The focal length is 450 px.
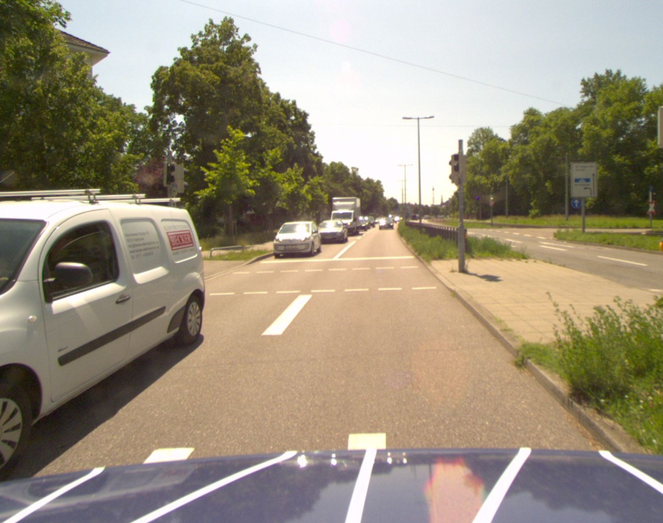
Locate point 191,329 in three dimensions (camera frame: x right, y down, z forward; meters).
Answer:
(-1.71, 0.82, 5.97)

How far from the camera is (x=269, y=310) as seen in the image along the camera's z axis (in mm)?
8534

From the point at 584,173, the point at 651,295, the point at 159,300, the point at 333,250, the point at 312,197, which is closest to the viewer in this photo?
the point at 159,300

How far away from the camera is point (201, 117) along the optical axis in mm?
29104

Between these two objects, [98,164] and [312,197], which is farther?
[312,197]

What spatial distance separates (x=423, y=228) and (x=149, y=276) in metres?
24.3

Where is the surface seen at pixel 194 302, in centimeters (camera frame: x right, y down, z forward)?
(-169, 49, 603)

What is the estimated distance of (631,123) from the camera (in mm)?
67737

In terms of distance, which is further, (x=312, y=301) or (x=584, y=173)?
(x=584, y=173)

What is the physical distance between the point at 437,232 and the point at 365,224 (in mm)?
28728

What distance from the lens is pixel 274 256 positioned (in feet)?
66.3

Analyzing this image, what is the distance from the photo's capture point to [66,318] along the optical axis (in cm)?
363

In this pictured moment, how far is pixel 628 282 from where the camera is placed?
10.3 metres

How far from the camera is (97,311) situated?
4003 mm

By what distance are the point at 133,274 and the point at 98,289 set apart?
0.45 m

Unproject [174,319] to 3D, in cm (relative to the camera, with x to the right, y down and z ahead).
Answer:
(-175, 64, 544)

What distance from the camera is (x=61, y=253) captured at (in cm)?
374

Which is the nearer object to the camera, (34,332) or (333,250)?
(34,332)

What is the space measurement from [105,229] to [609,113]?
86.0 metres

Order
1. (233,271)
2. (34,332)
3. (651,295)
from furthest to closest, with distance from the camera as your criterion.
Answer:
(233,271)
(651,295)
(34,332)

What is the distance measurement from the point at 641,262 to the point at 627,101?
73209 millimetres

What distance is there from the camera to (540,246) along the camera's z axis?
2239cm

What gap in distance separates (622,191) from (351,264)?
72.2 metres
